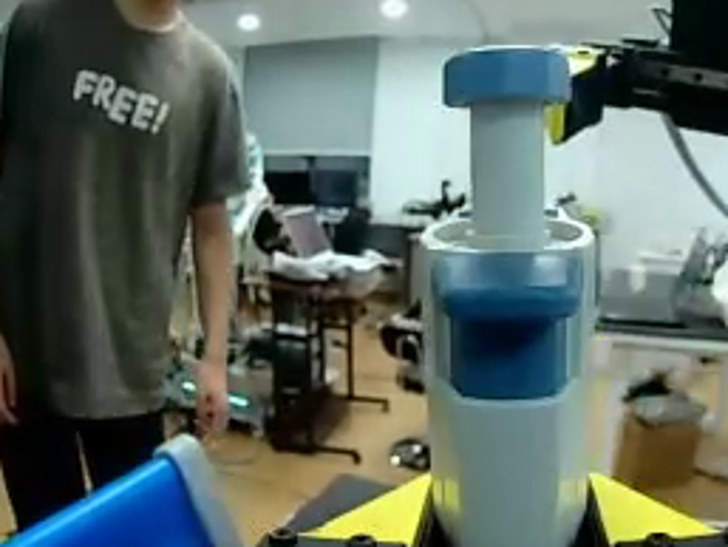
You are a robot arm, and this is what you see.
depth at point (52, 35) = 66 centimetres
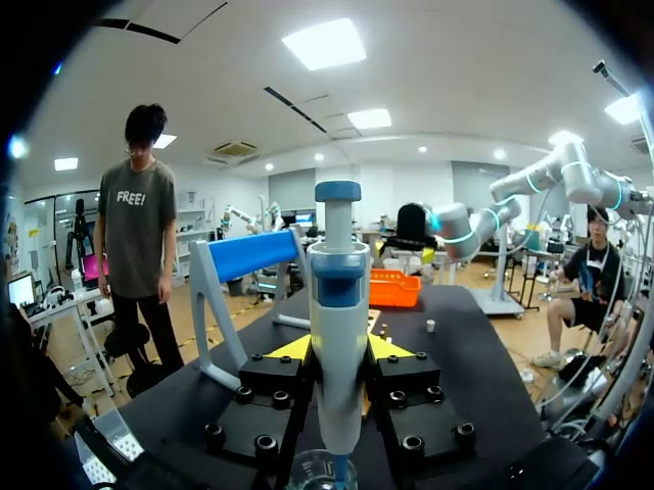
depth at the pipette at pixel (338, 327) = 8 centimetres
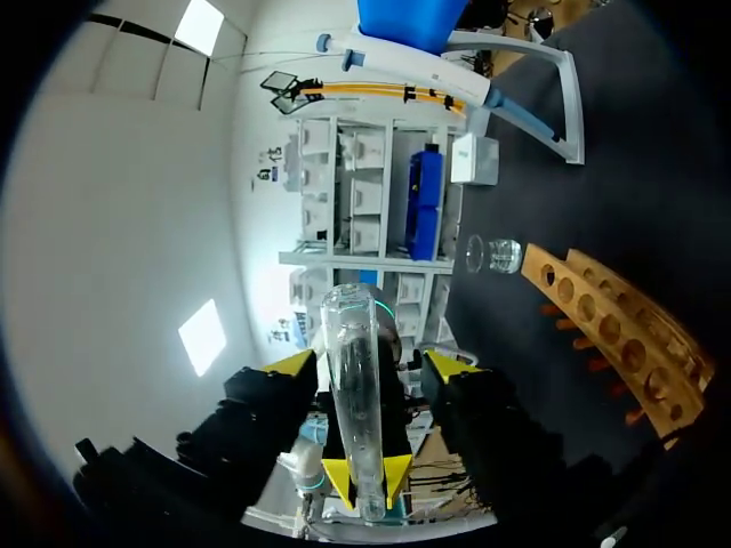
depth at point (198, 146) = 158 centimetres
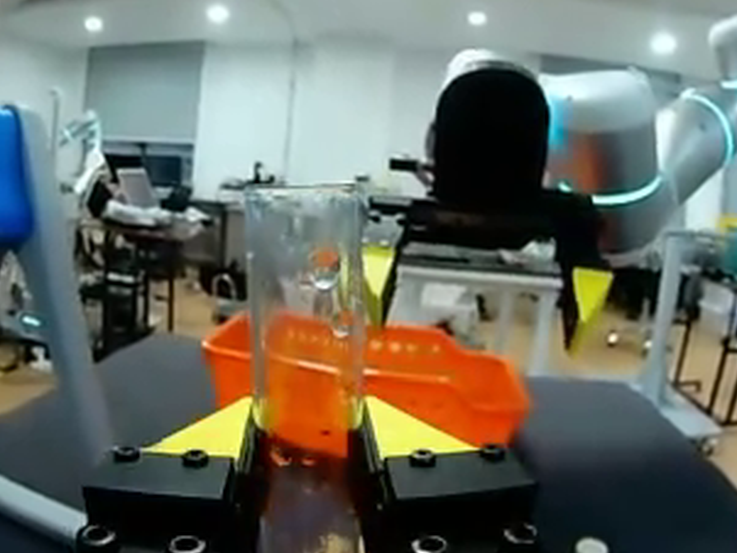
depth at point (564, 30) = 407 centimetres
